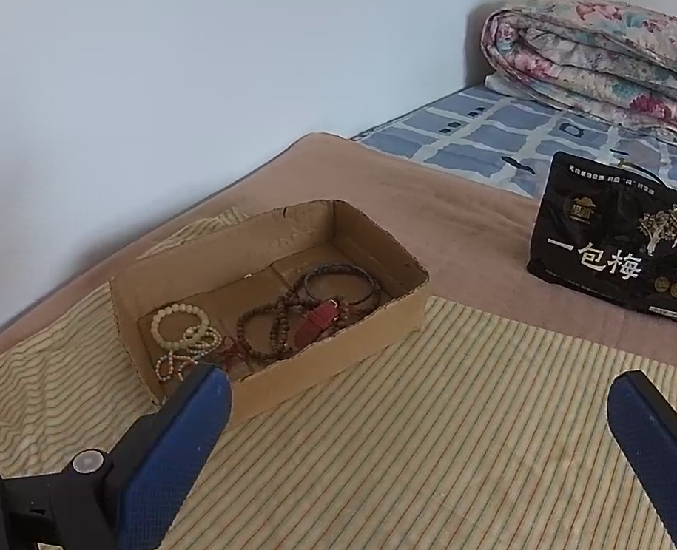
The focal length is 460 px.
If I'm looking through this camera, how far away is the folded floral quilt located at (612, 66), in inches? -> Looks like 35.9 in.
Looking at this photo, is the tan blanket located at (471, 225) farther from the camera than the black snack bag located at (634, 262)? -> Yes
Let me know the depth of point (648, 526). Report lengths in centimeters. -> It's about 24.3 cm away.
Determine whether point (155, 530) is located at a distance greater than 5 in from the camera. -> No
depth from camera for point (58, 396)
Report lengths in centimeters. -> That's 36.1 cm.
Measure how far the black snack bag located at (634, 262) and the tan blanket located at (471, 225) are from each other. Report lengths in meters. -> I get 0.221 m.
